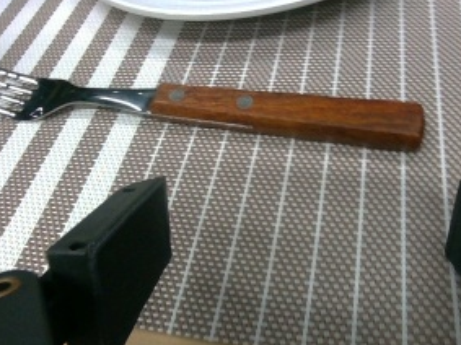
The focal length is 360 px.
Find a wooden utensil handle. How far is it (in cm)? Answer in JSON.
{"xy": [373, 122], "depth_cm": 11.8}
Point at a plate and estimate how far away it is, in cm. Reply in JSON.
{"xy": [188, 4], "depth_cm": 15.0}
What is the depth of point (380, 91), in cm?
13.4
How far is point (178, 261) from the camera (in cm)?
11.1
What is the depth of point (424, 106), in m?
0.128
